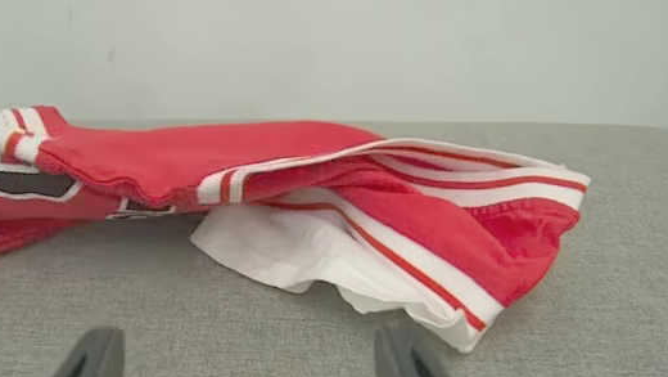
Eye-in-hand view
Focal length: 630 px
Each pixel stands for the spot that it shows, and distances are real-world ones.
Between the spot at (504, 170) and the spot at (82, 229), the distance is 7 inches.
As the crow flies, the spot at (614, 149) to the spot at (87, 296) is 14 inches.
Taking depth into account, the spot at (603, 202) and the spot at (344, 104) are 13 inches apart.
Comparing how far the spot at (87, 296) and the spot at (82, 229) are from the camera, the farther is the spot at (82, 229).
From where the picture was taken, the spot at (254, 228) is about 11 inches away.
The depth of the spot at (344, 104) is 26 inches.
